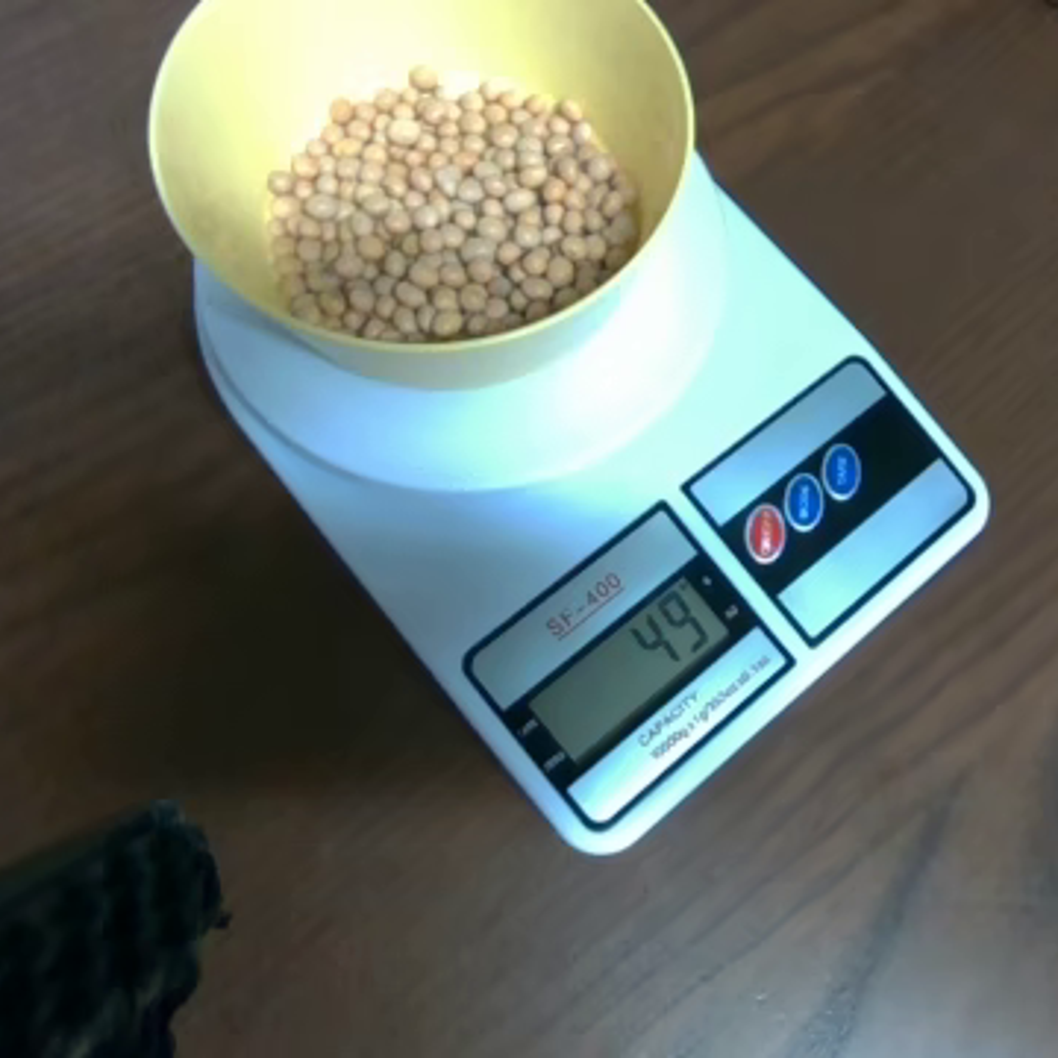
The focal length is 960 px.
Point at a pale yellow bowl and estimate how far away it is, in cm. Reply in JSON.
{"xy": [265, 57], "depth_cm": 22.9}
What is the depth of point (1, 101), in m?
0.297
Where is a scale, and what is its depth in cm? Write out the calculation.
Position in the image: (630, 527)
Opposite edges: (369, 592), (778, 252)
Apparent size = sqrt((778 - 369)^2 + (592 - 252)^2) = 532 px
Real size ≈ 15.1 cm
Distance from the camera = focal length * real size / apparent size = 960 * 15.1 / 532 = 27.2 cm
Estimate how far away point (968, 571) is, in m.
0.280
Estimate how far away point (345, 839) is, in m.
0.239
